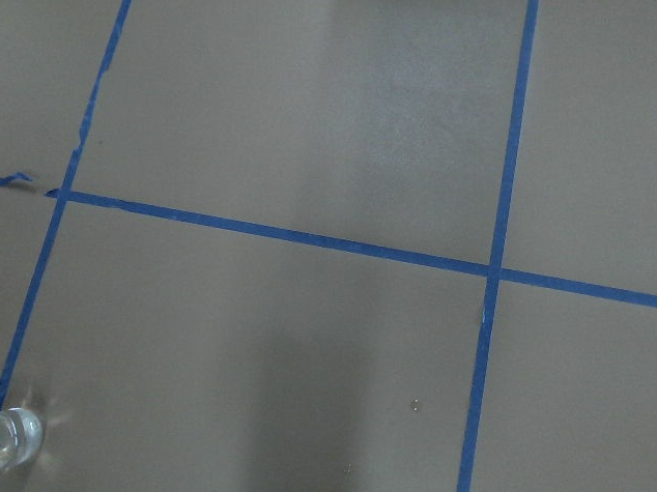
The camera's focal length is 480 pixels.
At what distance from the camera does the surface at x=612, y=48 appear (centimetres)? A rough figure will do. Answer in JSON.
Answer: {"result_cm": 44}
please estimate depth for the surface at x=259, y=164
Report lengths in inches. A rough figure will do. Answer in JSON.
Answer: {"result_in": 17}
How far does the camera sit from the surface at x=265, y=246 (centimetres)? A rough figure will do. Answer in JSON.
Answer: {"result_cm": 43}
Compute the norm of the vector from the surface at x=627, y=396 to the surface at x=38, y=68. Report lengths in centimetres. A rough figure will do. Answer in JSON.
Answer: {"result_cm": 62}
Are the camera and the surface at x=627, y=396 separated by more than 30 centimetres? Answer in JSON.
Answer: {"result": true}
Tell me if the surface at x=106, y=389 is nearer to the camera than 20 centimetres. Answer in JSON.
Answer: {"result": false}
